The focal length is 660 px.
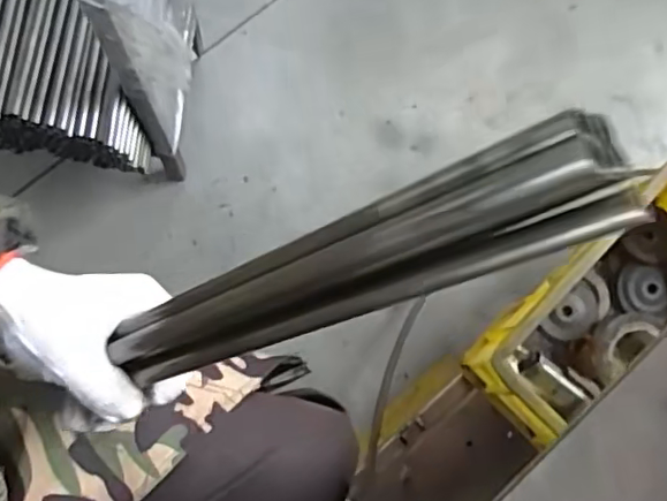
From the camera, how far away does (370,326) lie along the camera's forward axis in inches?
44.98

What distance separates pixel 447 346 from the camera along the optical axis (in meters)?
1.108

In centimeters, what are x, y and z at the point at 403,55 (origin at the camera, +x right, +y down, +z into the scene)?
(12.9, -35.7, 121.8)

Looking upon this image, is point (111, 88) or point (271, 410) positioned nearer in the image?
point (271, 410)

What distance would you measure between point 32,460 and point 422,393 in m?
0.741

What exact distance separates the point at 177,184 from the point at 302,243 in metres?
0.856

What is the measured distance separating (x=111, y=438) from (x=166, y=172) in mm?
699

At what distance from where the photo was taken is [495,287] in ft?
3.501

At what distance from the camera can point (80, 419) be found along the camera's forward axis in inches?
16.42

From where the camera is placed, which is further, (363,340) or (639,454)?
(363,340)

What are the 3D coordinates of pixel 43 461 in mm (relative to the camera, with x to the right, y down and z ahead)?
(-200, 145, 456)

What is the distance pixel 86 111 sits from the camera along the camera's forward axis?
0.848 m

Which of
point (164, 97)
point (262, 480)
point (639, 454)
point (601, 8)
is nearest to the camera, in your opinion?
point (639, 454)

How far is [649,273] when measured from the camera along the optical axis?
983 millimetres

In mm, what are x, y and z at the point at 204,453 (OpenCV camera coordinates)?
(-96, 151, 496)

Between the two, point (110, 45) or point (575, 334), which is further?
point (575, 334)

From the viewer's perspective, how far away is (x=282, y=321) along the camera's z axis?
1.057ft

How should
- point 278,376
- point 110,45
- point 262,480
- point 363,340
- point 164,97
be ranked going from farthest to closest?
1. point 363,340
2. point 164,97
3. point 110,45
4. point 278,376
5. point 262,480

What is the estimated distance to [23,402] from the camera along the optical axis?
46.6cm

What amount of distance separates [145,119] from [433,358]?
0.588 m

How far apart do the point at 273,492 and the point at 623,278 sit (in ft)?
2.309

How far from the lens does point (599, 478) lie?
413 mm

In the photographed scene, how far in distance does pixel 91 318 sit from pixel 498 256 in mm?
251
